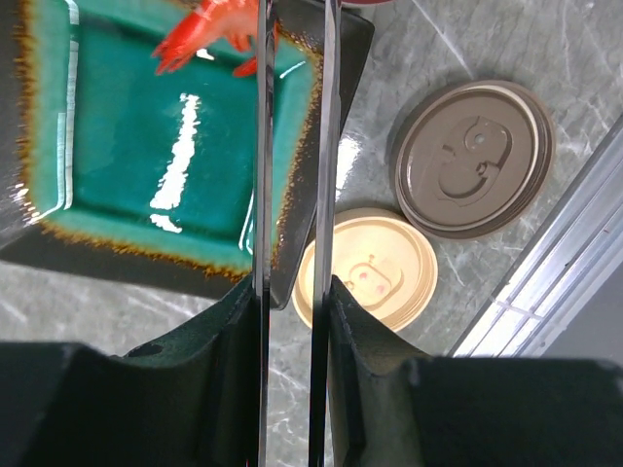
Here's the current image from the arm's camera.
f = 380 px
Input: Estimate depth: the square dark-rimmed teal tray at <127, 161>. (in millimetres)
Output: That's 248 mm.
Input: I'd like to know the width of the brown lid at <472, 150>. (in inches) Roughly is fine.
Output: Approximately 5 in.
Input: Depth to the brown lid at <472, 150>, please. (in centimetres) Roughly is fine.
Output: Around 28 cm.
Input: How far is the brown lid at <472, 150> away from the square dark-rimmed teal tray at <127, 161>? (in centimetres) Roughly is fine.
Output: About 24 cm apart.
